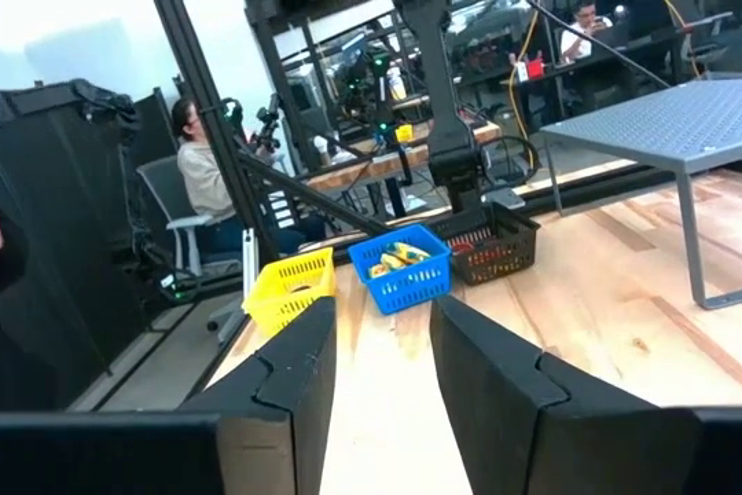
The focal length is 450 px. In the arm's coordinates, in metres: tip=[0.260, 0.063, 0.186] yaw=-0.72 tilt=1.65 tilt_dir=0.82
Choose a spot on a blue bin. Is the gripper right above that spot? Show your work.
Blue bin: at (410, 286)
Where the gripper would land: below the image
Error right in the image ≈ 0.006 m
Error up in the image ≈ 0.409 m
Image right, in the arm's axes = (cos(yaw), sin(yaw)) = (cos(-0.72), sin(-0.72)) = (0.752, -0.659)
Image up, in the arm's axes = (-sin(yaw), cos(yaw)) = (0.659, 0.752)
Move = error right · image right + error up · image up = 0.006 · (0.752, -0.659) + 0.409 · (0.659, 0.752) = (0.274, 0.304) m
Target = tip + move = (0.260, 0.063) + (0.274, 0.304) = (0.534, 0.367) m
Length of the move = √(0.274² + 0.304²) = 0.409 m
Lined up (within 0.02 m)? 0.409 ≥ 0.02, so no
